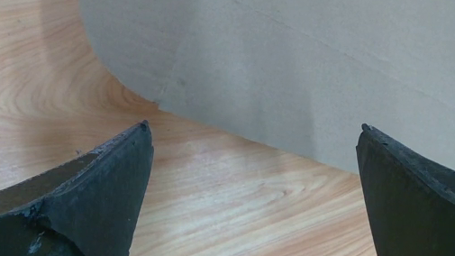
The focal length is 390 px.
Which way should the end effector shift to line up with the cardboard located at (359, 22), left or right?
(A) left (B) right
B
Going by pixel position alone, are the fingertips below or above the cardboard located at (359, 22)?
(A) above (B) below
B
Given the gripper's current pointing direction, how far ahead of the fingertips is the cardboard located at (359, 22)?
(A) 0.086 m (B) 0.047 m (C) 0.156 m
A
